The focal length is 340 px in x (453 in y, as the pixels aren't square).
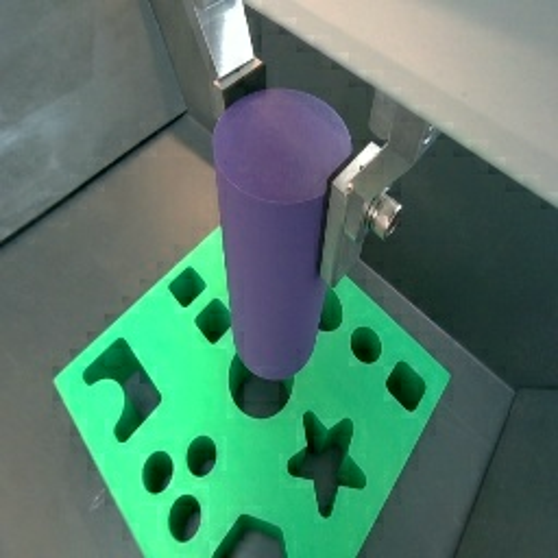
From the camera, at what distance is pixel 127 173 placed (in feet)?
1.484

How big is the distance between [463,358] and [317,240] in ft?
0.929

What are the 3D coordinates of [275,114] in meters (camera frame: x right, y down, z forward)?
(0.001, -0.048, 0.131)

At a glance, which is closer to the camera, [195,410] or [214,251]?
[195,410]

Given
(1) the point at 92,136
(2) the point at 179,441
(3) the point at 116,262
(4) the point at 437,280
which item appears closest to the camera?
(2) the point at 179,441

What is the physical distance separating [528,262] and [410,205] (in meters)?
0.103

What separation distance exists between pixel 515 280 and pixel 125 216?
414mm

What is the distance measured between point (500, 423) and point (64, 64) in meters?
0.578

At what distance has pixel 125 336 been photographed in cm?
28.8

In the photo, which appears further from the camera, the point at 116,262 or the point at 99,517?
the point at 116,262

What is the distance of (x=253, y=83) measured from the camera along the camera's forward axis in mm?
141

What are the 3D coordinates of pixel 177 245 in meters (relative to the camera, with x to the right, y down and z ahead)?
(-0.111, -0.030, 0.399)

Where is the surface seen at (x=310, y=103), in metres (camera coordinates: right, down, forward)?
(0.015, -0.052, 0.134)

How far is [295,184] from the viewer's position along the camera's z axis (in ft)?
0.372

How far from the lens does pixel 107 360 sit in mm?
291

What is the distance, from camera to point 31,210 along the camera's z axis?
0.406m

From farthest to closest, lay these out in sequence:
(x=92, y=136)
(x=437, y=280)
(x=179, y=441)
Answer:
(x=92, y=136) > (x=437, y=280) > (x=179, y=441)

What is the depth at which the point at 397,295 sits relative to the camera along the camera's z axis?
37.1 cm

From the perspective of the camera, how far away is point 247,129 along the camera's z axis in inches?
4.98

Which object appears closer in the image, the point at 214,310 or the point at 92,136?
the point at 214,310

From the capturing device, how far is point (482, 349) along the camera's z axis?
331 millimetres

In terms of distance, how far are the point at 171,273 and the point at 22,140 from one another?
0.828 ft

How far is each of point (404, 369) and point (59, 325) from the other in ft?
1.109
